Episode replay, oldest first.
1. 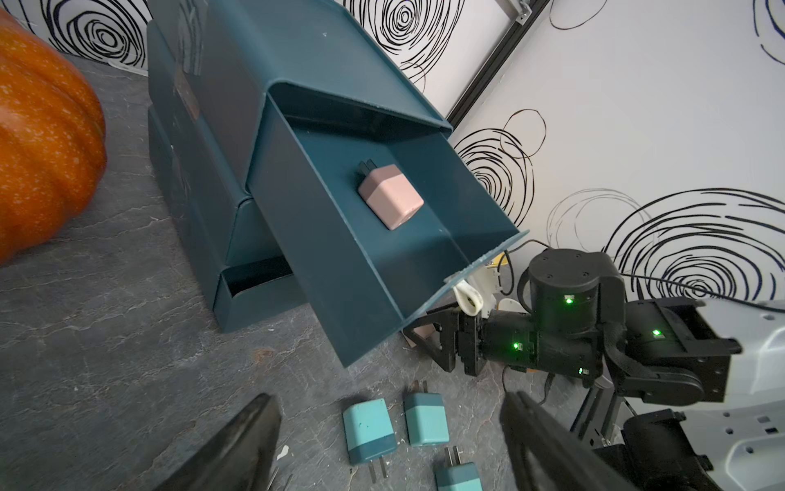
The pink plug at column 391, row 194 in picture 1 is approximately 0.04 m in width.
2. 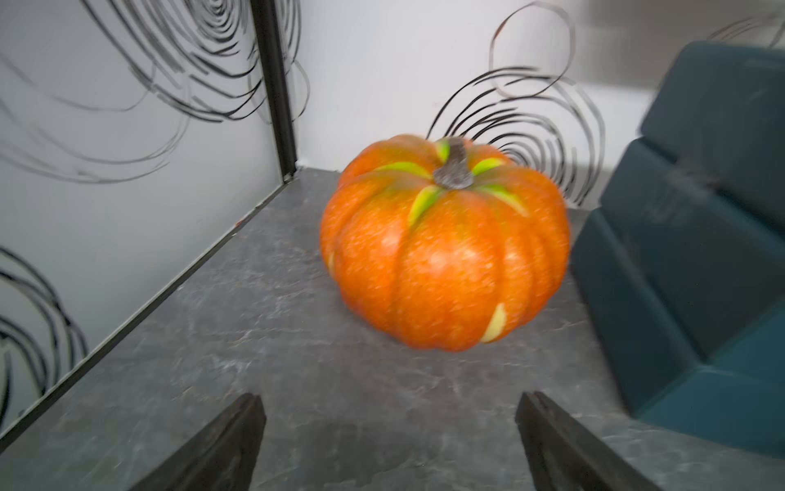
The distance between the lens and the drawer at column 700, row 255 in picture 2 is 0.18 m.
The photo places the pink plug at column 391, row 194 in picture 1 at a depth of 0.23 m.
